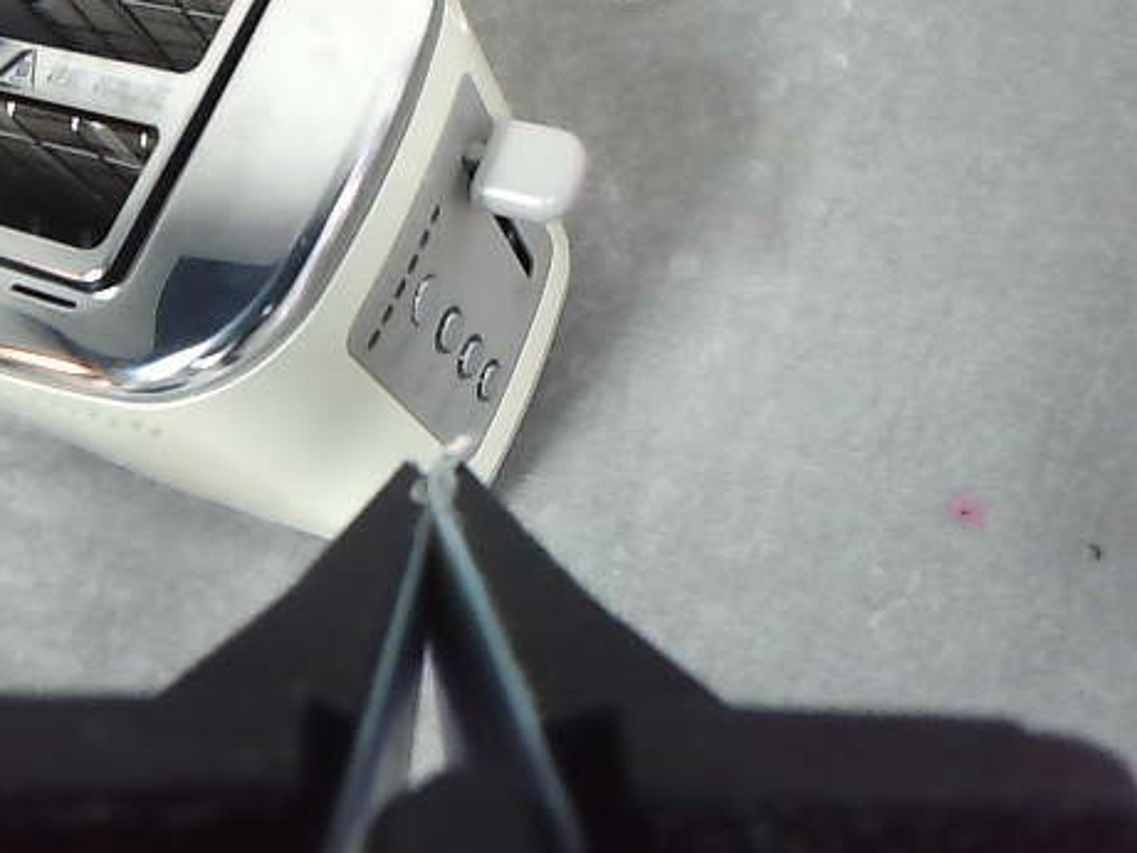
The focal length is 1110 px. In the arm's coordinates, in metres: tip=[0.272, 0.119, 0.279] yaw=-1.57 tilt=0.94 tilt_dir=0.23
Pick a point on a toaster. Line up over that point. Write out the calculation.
Toaster: pixel (144, 144)
Spot straight below the gripper: (699, 793)
Gap right in the picture ≈ -0.115 m
Gap up in the picture ≈ 0.143 m
Picture right, in the arm's axes = (cos(yaw), sin(yaw)) = (cos(-1.57), sin(-1.57)) = (0.001, -1.000)
Picture up, in the arm's axes = (-sin(yaw), cos(yaw)) = (1.000, 0.001)
Move = gap right · picture right + gap up · picture up = -0.115 · (0.001, -1.000) + 0.143 · (1.000, 0.001) = (0.143, 0.115) m
Goal = tip + move = (0.272, 0.119) + (0.143, 0.115) = (0.415, 0.234) m
Distance to move = √(0.143² + 0.115²) = 0.184 m
Lined up before the move (within 0.02 m)? 0.184 ≥ 0.02, so no
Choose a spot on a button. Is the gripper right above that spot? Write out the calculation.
Button: pixel (453, 322)
Spot straight below the gripper: (699, 793)
Gap right in the picture ≈ -0.048 m
Gap up in the picture ≈ 0.114 m
Picture right, in the arm's axes = (cos(yaw), sin(yaw)) = (cos(-1.57), sin(-1.57)) = (0.001, -1.000)
Picture up, in the arm's axes = (-sin(yaw), cos(yaw)) = (1.000, 0.001)
Move = gap right · picture right + gap up · picture up = -0.048 · (0.001, -1.000) + 0.114 · (1.000, 0.001) = (0.114, 0.048) m
Goal = tip + move = (0.272, 0.119) + (0.114, 0.048) = (0.386, 0.167) m
Distance to move = √(0.114² + 0.048²) = 0.124 m
Lined up (within 0.02 m)? 0.124 ≥ 0.02, so no
